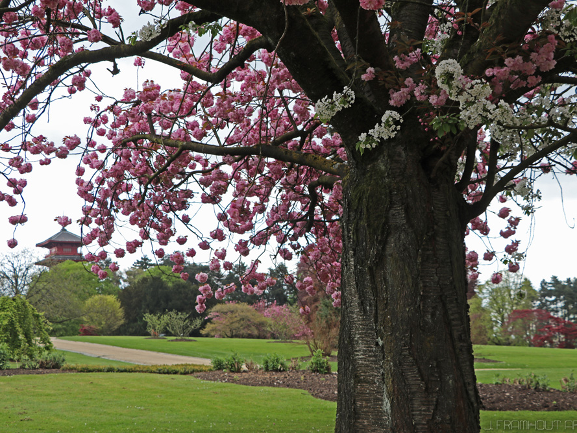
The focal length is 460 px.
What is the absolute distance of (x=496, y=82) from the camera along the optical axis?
10.1 ft

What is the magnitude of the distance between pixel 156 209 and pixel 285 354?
1539 centimetres

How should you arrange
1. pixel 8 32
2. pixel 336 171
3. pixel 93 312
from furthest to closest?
1. pixel 93 312
2. pixel 8 32
3. pixel 336 171

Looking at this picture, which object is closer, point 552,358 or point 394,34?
point 394,34

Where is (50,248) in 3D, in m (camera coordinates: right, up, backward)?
(-31.90, -4.36, -62.83)

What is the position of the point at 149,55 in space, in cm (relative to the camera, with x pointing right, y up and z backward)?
(-151, 175, -506)

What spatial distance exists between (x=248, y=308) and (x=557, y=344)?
851 inches

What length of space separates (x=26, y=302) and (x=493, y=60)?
15619 millimetres

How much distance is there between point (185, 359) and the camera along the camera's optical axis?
19011 mm

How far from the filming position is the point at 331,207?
279 inches

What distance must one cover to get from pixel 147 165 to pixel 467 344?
5355 millimetres

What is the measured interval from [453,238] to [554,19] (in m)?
1.67

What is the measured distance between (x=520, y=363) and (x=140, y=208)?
15.6m

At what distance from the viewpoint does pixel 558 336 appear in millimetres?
31940

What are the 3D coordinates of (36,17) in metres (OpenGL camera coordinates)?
(-2.87, 2.27, -5.32)

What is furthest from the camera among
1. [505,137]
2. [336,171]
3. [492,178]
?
[336,171]

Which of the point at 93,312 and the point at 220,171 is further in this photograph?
the point at 93,312

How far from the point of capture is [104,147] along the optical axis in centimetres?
782

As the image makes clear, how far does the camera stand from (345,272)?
3.66m

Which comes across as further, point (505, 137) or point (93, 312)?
point (93, 312)

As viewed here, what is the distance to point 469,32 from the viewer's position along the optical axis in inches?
151

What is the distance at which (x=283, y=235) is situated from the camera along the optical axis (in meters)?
7.98

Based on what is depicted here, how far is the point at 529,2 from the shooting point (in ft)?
9.48
